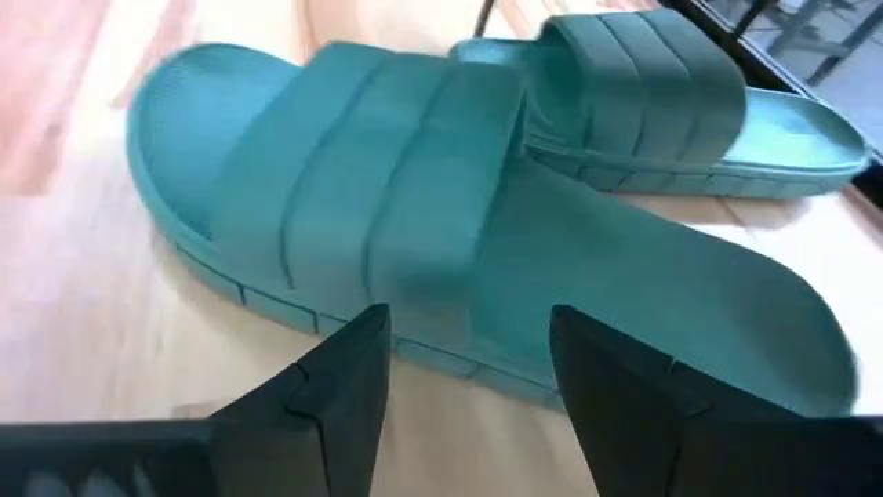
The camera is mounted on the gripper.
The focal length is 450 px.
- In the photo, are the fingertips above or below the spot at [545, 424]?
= above
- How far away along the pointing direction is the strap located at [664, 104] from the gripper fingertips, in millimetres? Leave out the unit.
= 118
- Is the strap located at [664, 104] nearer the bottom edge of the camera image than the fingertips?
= no
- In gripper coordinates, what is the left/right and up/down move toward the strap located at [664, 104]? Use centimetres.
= right by 9.2, up by 4.4
